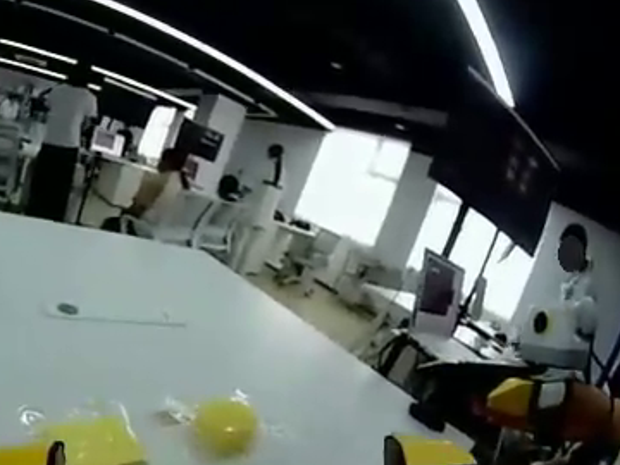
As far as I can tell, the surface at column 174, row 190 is 2.5 meters from the camera.
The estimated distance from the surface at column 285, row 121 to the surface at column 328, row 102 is 1.7 meters.
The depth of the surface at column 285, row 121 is 6.8 meters.
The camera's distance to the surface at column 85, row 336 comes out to 0.5 meters.
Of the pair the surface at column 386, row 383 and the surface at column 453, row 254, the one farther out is the surface at column 453, row 254.
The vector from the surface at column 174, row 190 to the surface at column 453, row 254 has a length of 3.9 meters.
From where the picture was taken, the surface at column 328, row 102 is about 5.3 meters away.
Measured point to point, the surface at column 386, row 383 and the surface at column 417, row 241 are 4.6 meters apart.
